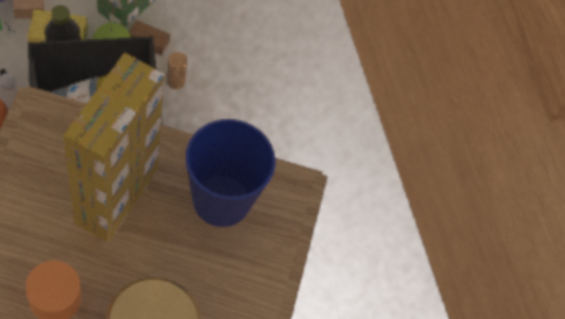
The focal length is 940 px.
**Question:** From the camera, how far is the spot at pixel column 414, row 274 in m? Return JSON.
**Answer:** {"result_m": 1.56}

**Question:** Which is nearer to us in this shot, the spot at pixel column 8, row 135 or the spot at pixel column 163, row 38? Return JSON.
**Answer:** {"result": "spot at pixel column 8, row 135"}

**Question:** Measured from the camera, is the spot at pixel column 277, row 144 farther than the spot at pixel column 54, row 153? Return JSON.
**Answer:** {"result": true}

